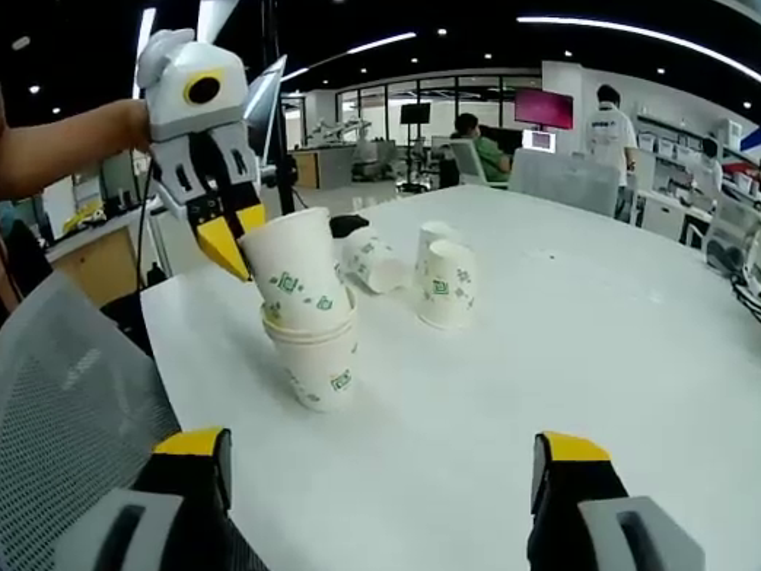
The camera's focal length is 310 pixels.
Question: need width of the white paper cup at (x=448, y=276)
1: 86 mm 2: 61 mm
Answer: 2

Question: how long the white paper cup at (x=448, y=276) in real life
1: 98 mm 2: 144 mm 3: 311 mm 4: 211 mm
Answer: 1

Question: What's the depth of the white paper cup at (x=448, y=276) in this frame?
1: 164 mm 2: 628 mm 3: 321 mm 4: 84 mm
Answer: 3

